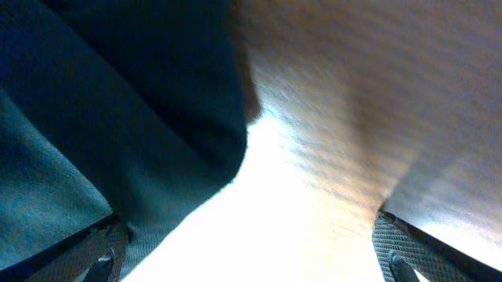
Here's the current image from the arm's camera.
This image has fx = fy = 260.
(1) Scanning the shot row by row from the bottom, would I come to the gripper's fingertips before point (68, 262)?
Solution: no
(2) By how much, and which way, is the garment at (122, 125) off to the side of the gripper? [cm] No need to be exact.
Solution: left by 4 cm
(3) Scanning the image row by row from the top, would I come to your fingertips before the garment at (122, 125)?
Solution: no
